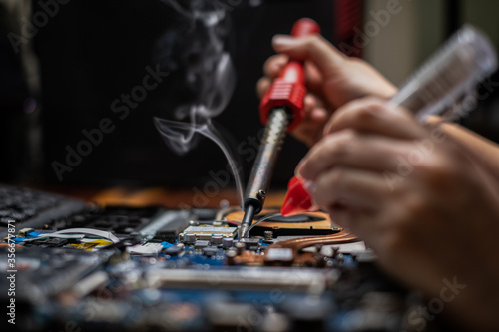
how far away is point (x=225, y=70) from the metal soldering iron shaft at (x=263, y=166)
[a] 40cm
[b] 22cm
b
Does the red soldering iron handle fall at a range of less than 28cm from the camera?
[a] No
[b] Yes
a
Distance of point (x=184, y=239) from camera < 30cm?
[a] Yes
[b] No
b
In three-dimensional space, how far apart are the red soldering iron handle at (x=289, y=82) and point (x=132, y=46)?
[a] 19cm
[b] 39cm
a
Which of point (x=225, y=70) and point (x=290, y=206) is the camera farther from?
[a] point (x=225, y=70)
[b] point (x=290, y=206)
a
